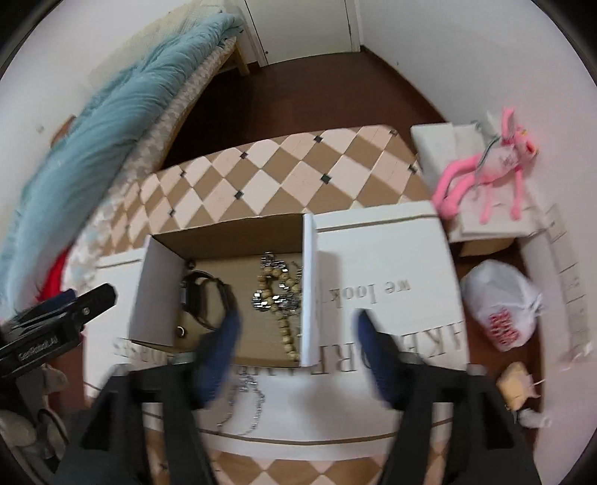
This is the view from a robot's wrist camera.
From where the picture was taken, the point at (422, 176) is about 26cm away.
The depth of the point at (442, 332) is 18cm.
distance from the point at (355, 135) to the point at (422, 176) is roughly 12cm
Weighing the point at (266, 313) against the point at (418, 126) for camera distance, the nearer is the point at (266, 313).
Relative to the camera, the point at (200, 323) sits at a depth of 23cm.
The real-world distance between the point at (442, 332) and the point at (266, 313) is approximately 18cm.
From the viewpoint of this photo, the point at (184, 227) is 31cm away.
